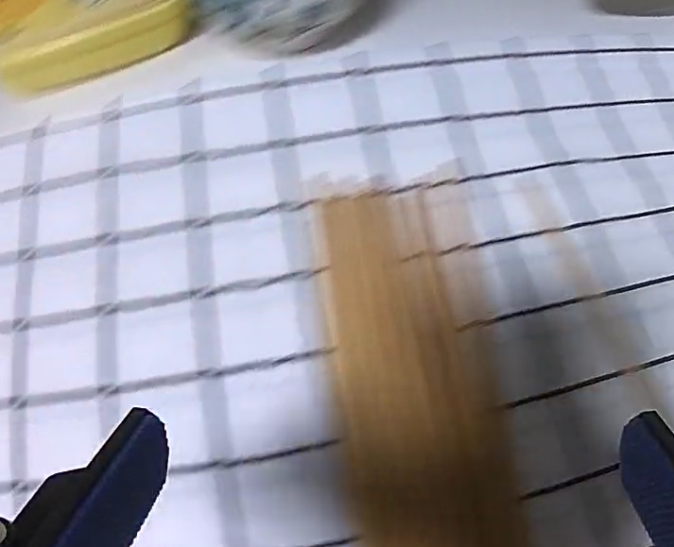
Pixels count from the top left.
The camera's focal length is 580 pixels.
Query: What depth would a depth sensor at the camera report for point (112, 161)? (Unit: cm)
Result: I'd say 29 centimeters.
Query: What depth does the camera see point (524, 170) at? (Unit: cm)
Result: Estimated at 29 centimeters.
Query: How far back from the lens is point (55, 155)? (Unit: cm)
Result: About 29 centimeters from the camera.
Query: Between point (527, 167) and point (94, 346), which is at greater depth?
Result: Point (527, 167) is the more distant one.
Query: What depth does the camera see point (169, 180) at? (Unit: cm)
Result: 29 centimeters, roughly.
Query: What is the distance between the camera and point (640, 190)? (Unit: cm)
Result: About 28 centimeters.
